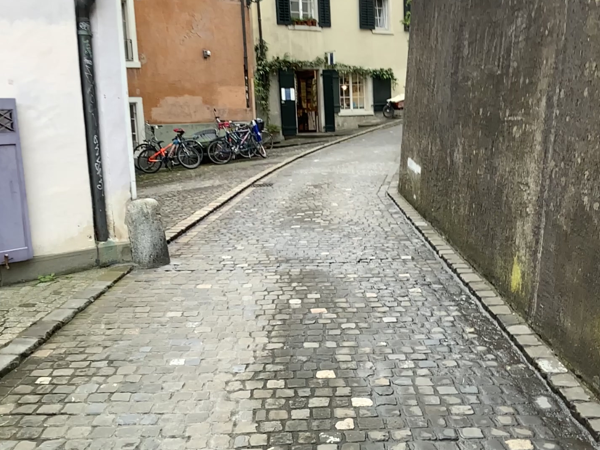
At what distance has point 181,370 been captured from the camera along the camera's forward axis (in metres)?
3.44

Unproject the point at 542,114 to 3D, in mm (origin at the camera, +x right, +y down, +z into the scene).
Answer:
(1362, -619, 3732)

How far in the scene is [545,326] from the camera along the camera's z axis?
3546 millimetres

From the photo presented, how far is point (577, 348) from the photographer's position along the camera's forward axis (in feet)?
10.3

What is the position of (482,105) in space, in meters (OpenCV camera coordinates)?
(1.35, -0.88, 4.92)

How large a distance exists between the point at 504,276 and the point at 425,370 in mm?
1236

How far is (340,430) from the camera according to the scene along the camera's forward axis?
280 cm

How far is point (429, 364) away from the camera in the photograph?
3.42m

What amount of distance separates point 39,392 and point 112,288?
1.61 m

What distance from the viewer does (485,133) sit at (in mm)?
4826

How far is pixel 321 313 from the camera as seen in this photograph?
4.20 m

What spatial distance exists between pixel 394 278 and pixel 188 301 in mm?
1468

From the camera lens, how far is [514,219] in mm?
4159

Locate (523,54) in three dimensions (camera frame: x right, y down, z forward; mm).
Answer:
(1371, -1044, 4086)

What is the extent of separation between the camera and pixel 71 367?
3502mm
